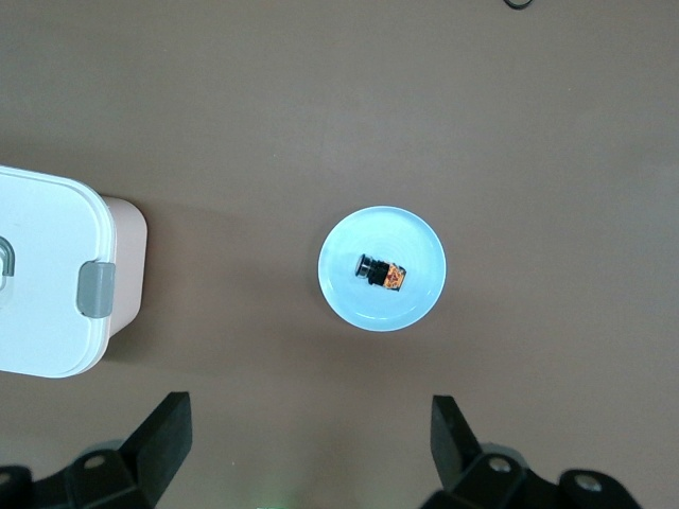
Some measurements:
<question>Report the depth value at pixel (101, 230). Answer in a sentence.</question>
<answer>The distance from the camera to pixel (101, 230) is 46.1 cm.</answer>
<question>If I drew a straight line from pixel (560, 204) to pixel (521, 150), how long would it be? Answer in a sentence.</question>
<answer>A straight line from pixel (560, 204) to pixel (521, 150) would be 9.9 cm long.</answer>
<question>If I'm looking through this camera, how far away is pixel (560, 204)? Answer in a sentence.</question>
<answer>The z-distance from the camera to pixel (560, 204) is 59.6 cm.</answer>
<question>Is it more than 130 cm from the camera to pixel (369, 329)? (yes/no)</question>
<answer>No.</answer>
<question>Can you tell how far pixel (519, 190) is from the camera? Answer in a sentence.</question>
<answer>The estimated depth of pixel (519, 190) from the camera is 59.4 cm.</answer>
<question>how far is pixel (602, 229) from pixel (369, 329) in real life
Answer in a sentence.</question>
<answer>The straight-line distance between pixel (369, 329) and pixel (602, 229) is 37.2 cm.</answer>
